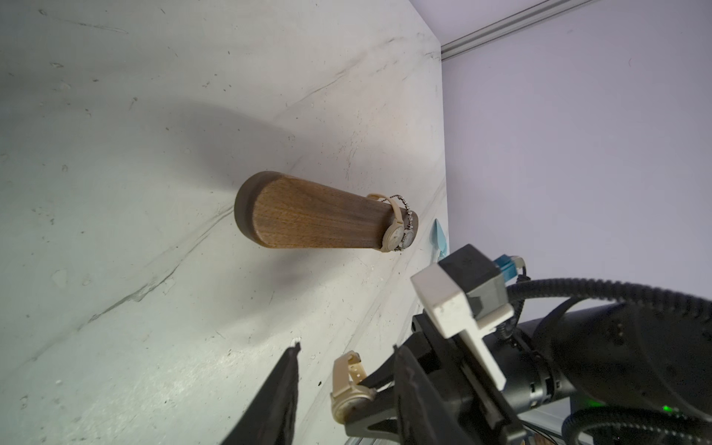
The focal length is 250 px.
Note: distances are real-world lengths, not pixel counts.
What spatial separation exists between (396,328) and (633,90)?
70.7 cm

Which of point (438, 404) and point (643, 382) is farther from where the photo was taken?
point (643, 382)

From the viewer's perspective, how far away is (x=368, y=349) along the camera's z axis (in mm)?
398

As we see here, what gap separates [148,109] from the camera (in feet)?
0.590

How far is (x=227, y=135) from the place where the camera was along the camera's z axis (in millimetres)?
225

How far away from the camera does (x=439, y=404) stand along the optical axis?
0.067 meters

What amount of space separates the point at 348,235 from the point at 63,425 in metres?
0.212

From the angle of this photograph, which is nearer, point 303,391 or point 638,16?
point 303,391

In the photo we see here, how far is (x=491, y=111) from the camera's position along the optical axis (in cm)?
71.0

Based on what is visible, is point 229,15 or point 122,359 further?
point 229,15

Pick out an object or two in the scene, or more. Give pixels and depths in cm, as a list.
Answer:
- beige watch (348, 389): 17.9 cm
- wooden stand (311, 216): 18.9 cm

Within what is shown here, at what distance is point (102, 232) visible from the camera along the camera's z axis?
0.160 meters

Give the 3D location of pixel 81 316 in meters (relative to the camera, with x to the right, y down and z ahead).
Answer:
(-0.165, 0.055, 0.153)

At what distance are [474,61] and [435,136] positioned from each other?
0.263 m

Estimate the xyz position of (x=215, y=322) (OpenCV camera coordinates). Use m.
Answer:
(-0.116, 0.083, 0.215)

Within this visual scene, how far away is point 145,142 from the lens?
0.178 m

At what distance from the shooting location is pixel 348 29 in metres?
0.370

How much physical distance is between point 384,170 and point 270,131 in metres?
0.238
